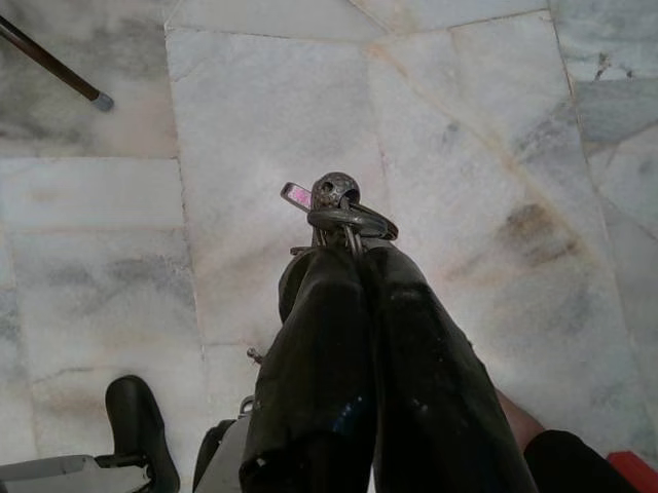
### Straight-line distance, pixel (10, 245) to pixel (227, 107), in centimetres? Digits only.
41.5

### Range to pixel (227, 107), in centimetres? Digits only.
67.3

### What depth does the camera see pixel (604, 375) at, in centimetres? Digits only.
63.5

### quick q: pixel (113, 300) under 100 cm from the cam? Answer yes or no.
Yes

